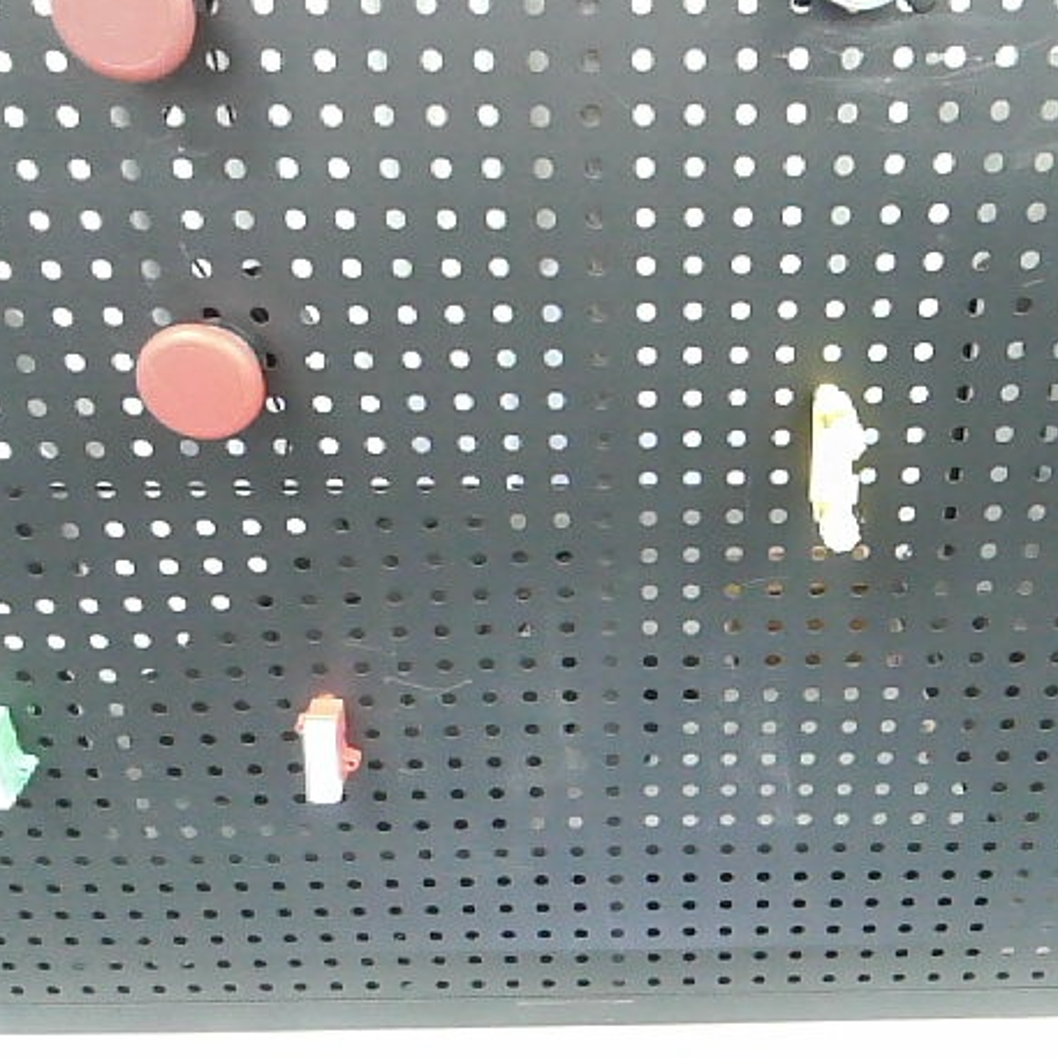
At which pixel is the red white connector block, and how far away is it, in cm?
(329, 755), 43.7 cm
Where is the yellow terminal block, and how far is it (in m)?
(834, 485), 0.367 m
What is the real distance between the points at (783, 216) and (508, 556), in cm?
15.7
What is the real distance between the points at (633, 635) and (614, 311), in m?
0.128
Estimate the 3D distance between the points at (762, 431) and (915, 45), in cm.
13.4
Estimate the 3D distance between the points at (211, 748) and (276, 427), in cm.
14.8
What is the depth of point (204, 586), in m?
0.421
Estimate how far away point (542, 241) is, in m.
0.367
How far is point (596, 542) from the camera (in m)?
0.420
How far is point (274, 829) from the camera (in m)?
0.475
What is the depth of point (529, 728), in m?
0.455
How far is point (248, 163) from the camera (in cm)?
35.7
